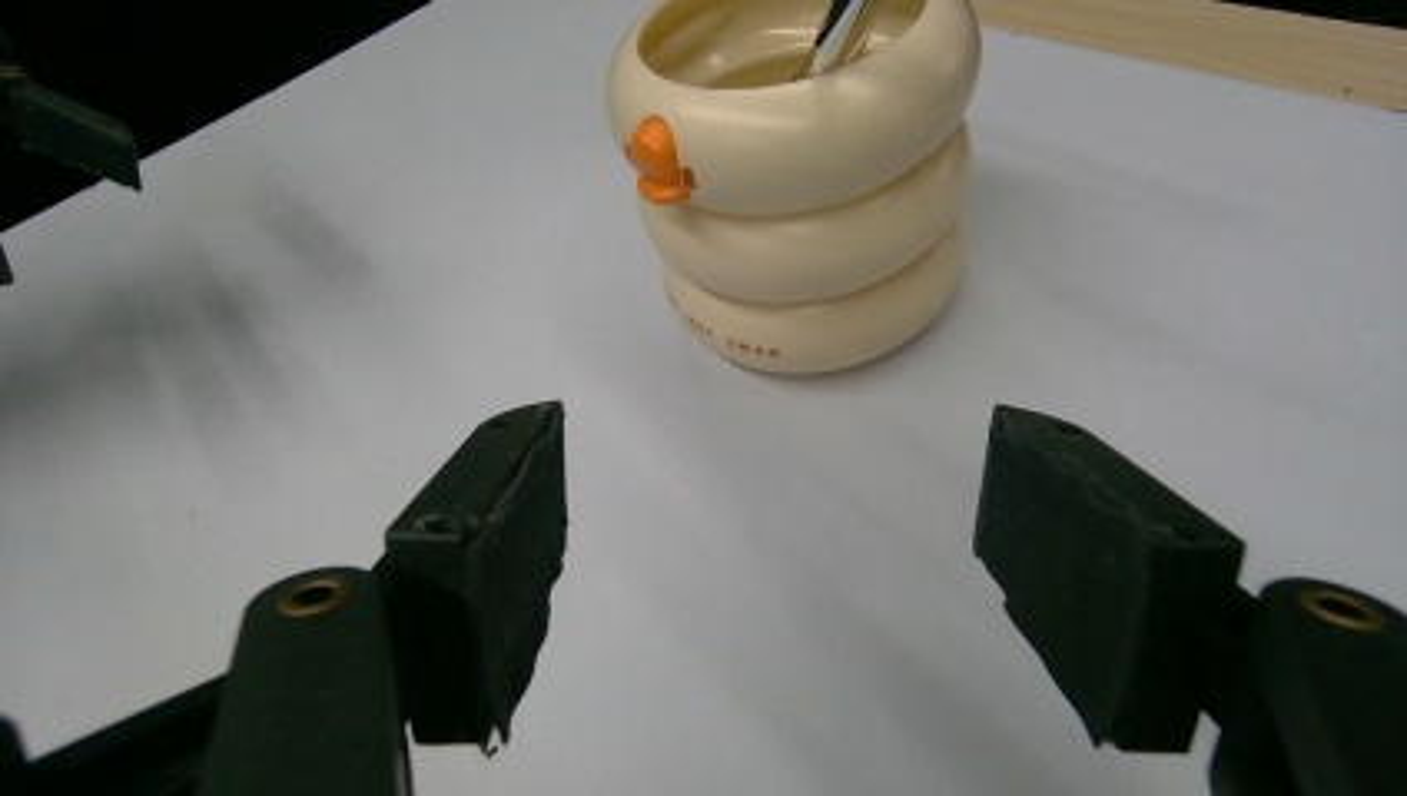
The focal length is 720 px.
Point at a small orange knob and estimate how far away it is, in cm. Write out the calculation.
Position in the image: (652, 150)
Endpoints: (641, 128), (675, 203)
Size in the image = √((675 − 641)² + (203 − 128)²) = 82 px
Actual size ≈ 2.0 cm
Depth = focal length × actual size ÷ size in the image = 720 × 2.0 ÷ 82 = 17.6 cm
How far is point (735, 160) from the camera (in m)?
0.174
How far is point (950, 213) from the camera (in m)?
0.206
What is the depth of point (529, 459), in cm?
8.5
